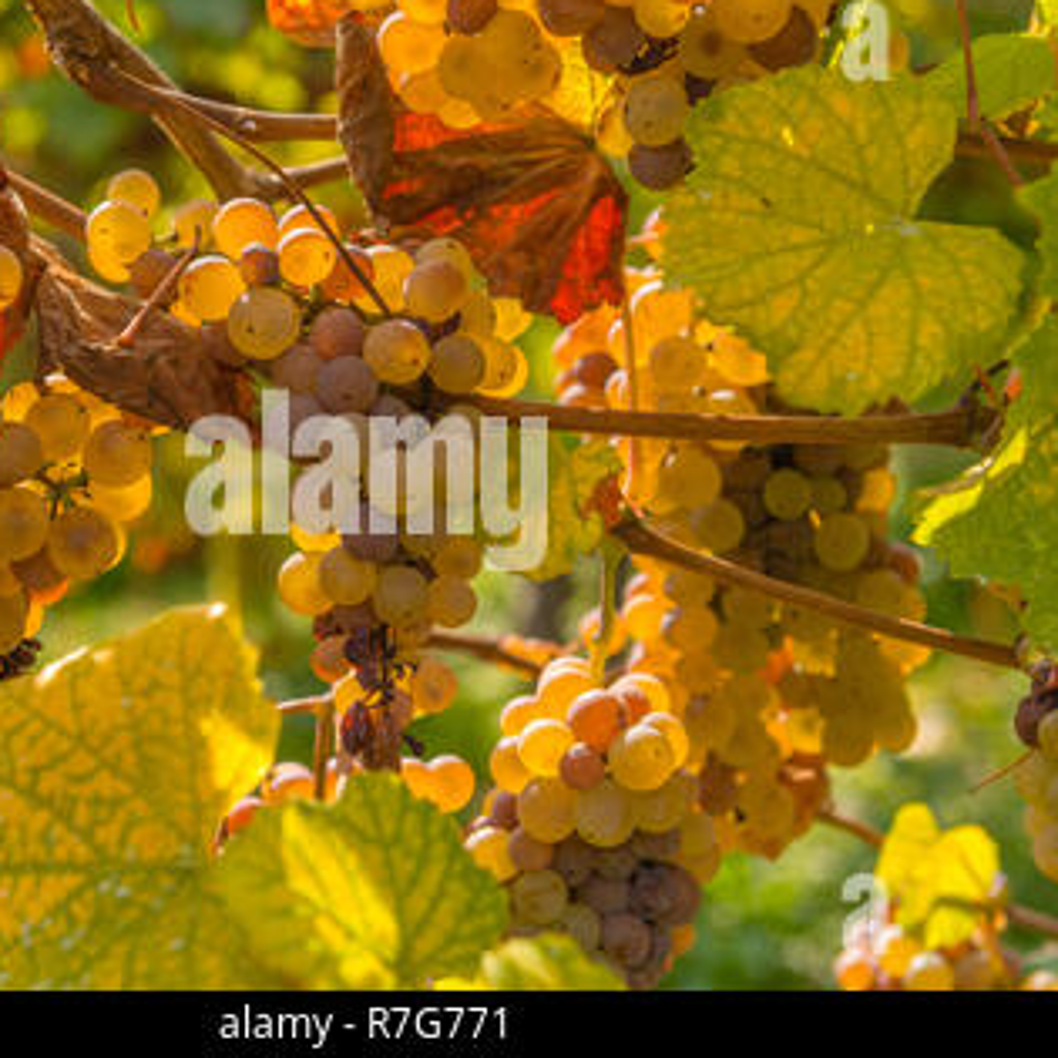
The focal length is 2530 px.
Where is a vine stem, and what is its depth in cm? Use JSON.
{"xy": [743, 424], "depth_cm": 58.8}
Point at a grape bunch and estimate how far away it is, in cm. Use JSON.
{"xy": [344, 384], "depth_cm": 53.6}
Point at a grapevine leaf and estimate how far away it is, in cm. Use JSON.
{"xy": [62, 824], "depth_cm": 49.7}
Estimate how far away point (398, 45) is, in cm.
57.6
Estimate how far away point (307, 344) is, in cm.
55.0
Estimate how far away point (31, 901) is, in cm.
49.3
